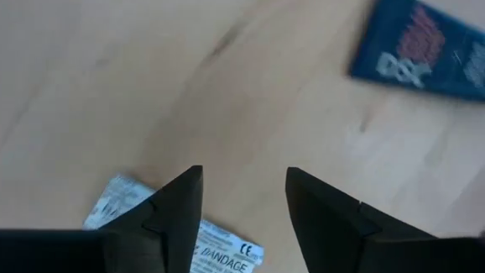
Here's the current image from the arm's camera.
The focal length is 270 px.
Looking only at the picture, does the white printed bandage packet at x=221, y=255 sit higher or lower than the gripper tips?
The white printed bandage packet at x=221, y=255 is lower in the picture.
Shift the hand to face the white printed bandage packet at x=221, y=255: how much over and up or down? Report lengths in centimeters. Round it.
Move 1 cm left and 6 cm down to align with the white printed bandage packet at x=221, y=255.
